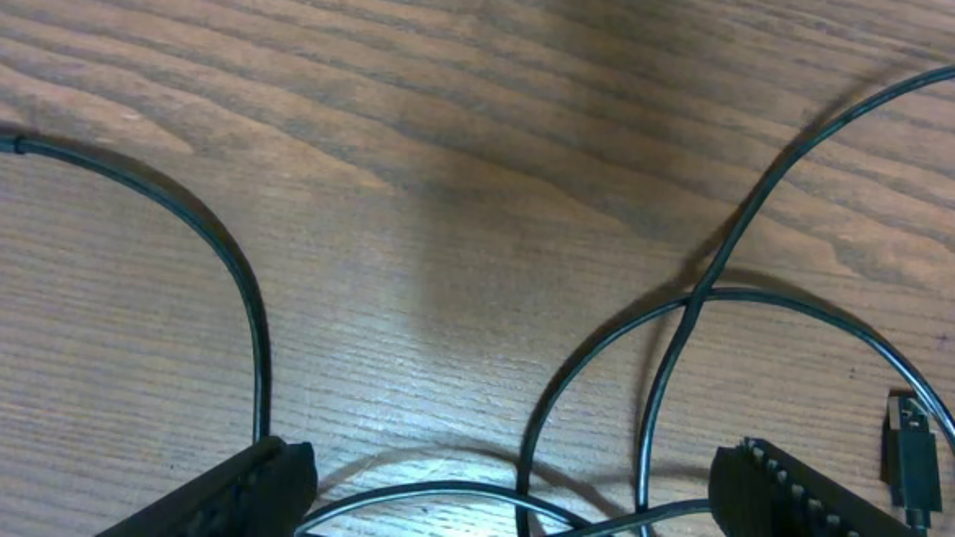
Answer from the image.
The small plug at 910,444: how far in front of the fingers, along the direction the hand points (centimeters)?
Around 7.7 cm forward.
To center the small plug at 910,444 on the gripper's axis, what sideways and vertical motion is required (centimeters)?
It's 14.6 cm to the right and 6.6 cm down in the gripper's frame.
